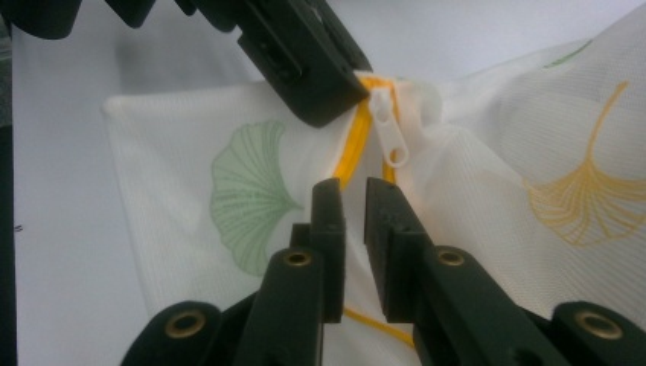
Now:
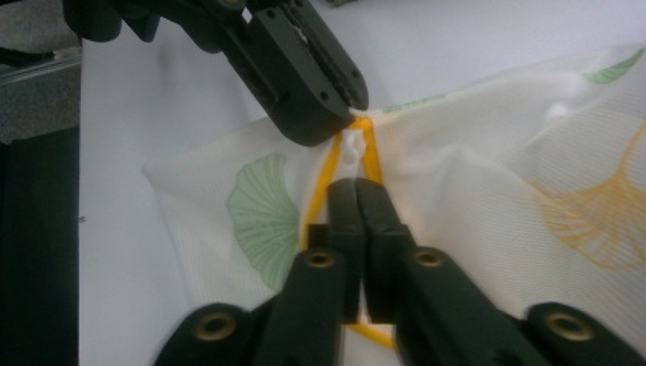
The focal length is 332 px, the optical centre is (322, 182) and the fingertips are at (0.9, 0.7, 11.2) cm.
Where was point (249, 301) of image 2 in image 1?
[220, 295]
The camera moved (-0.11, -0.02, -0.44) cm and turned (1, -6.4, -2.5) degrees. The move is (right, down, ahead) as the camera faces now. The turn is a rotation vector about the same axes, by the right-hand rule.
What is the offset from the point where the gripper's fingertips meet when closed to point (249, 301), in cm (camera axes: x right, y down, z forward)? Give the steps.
In image 1: (220, 295)
Lens distortion: small
Corrected for the turn = (220, 295) rotated by (-1, 6.4, 2.5) degrees = (254, 295)
Disparity in y = 295 - 301 = -6 px, too small to triangulate
Estimated depth ~ 12.8 cm
Right of the camera = (x - centre x) * depth / focal length = (249 - 322) * 12.8 / 332 = -2.8 cm
Down from the camera = (y - centre y) * depth / focal length = (301 - 182) * 12.8 / 332 = 4.6 cm
Offset = (right, down, depth) - fingertips = (-2.8, 4.6, 12.8) - (0.9, 0.7, 11.2) = (-3.7, 3.9, 1.6) cm
Is that point where the fingertips would close? no
